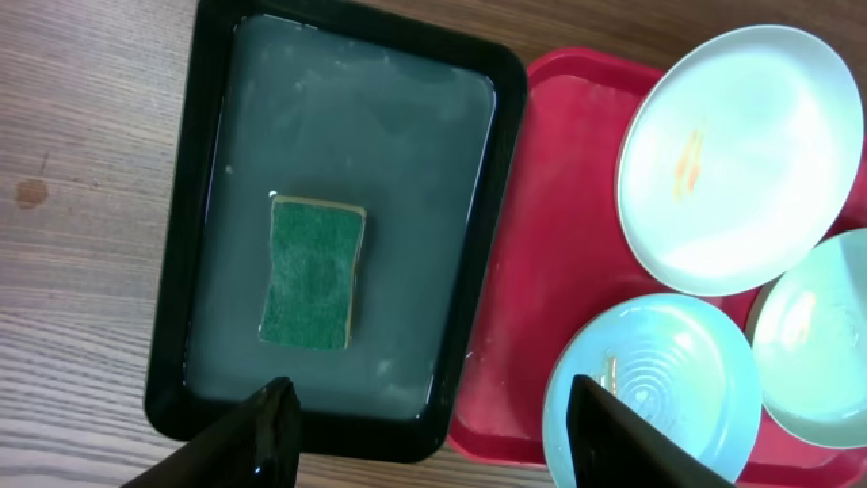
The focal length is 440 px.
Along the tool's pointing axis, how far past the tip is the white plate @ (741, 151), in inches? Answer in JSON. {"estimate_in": 9.8}
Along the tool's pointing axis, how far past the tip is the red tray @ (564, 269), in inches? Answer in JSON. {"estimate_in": 8.4}
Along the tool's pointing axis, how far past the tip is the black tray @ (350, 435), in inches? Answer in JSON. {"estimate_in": 5.9}
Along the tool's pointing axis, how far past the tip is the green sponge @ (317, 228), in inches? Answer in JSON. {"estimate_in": 6.7}
